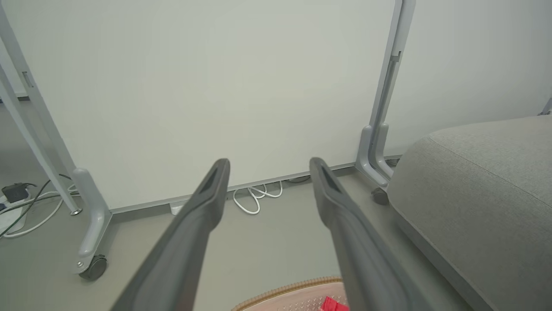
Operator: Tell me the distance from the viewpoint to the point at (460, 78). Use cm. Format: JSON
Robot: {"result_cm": 83.3}
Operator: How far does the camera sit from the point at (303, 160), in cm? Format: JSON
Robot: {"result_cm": 80.9}
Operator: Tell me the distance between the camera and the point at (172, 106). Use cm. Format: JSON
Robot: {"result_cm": 58.1}
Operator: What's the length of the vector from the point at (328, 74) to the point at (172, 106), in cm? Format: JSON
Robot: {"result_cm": 47.7}
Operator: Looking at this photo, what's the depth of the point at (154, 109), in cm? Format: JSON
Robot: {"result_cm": 57.1}
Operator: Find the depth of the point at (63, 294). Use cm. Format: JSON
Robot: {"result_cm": 51.4}
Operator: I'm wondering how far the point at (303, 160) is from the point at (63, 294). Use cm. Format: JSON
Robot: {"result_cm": 80.5}
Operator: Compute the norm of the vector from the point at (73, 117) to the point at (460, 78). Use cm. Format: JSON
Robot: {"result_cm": 132.3}
